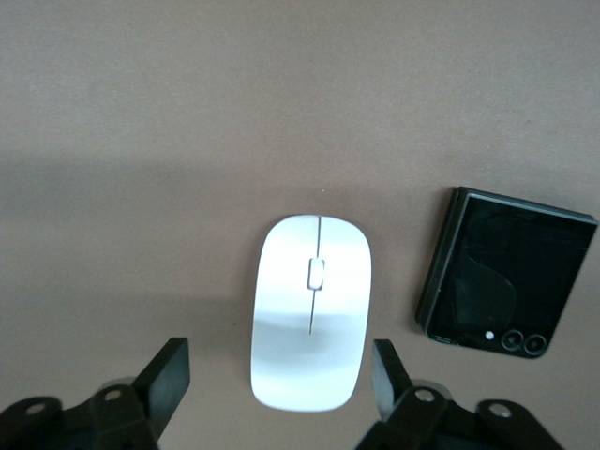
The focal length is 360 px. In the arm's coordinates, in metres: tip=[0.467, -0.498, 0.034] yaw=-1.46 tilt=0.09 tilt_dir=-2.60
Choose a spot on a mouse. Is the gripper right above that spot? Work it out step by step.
Mouse: pixel (311, 314)
Going straight down, the gripper lands at: (280, 350)
Gap right in the picture ≈ 0.015 m
Gap up in the picture ≈ 0.019 m
Picture right, in the arm's axes = (cos(yaw), sin(yaw)) = (cos(-1.46), sin(-1.46)) = (0.111, -0.994)
Picture up, in the arm's axes = (-sin(yaw), cos(yaw)) = (0.994, 0.111)
Move = gap right · picture right + gap up · picture up = 0.015 · (0.111, -0.994) + 0.019 · (0.994, 0.111) = (0.021, -0.013) m
Target = tip + move = (0.467, -0.498) + (0.021, -0.013) = (0.488, -0.511) m
Length of the move = √(0.021² + (-0.013)²) = 0.025 m
Lined up (within 0.02 m)? 0.025 ≥ 0.02, so no
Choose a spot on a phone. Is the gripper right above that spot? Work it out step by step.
Phone: pixel (506, 282)
Going straight down, the gripper lands at: (280, 350)
Gap right in the picture ≈ 0.116 m
Gap up in the picture ≈ 0.028 m
Picture right, in the arm's axes = (cos(yaw), sin(yaw)) = (cos(-1.46), sin(-1.46)) = (0.111, -0.994)
Picture up, in the arm's axes = (-sin(yaw), cos(yaw)) = (0.994, 0.111)
Move = gap right · picture right + gap up · picture up = 0.116 · (0.111, -0.994) + 0.028 · (0.994, 0.111) = (0.041, -0.112) m
Target = tip + move = (0.467, -0.498) + (0.041, -0.112) = (0.508, -0.610) m
Length of the move = √(0.041² + (-0.112)²) = 0.119 m
Lined up (within 0.02 m)? 0.119 ≥ 0.02, so no
